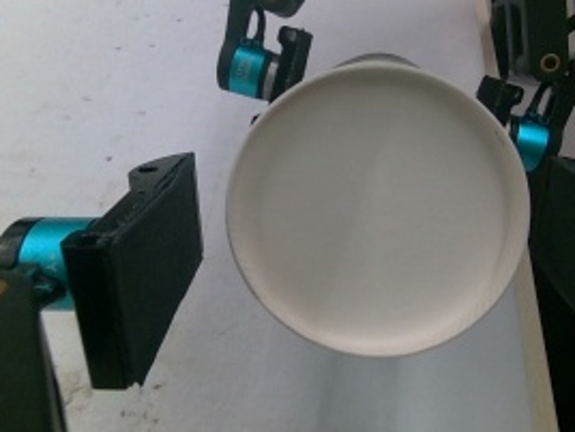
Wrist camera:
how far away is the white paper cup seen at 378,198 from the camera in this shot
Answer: It's roughly 3.3 inches from the lens.
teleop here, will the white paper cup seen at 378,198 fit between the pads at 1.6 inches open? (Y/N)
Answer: N
